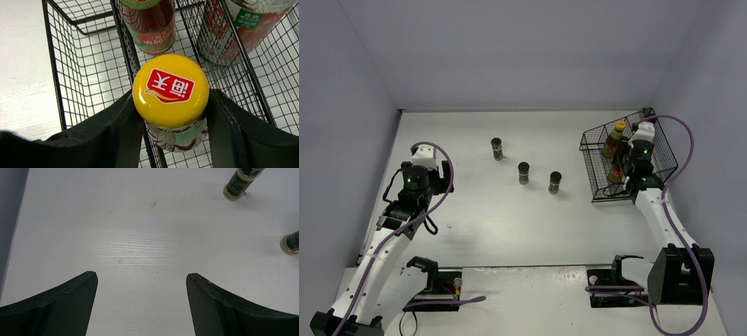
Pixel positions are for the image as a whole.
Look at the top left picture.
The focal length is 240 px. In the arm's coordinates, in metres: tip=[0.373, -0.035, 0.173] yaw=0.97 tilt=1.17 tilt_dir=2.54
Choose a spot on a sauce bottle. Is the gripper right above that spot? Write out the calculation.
Sauce bottle: at (169, 88)
Going straight down, the gripper lands at: (175, 93)
Gap right in the image ≈ -0.001 m
Gap up in the image ≈ -0.007 m (measured parallel to the ground, though from here the point appears above the landing spot)
Image right, in the arm's axes = (cos(yaw), sin(yaw)) = (cos(0.97), sin(0.97)) = (0.565, 0.825)
Image up, in the arm's axes = (-sin(yaw), cos(yaw)) = (-0.825, 0.565)
Move = gap right * image right + gap up * image up = -0.001 * (0.565, 0.825) + (-0.007) * (-0.825, 0.565) = (0.005, -0.005) m
Goal = tip + move = (0.373, -0.035) + (0.005, -0.005) = (0.378, -0.040) m
Length of the move = sqrt(0.005^2 + (-0.005)^2) = 0.007 m
Lined up (within 0.02 m)? 0.007 < 0.02, so yes
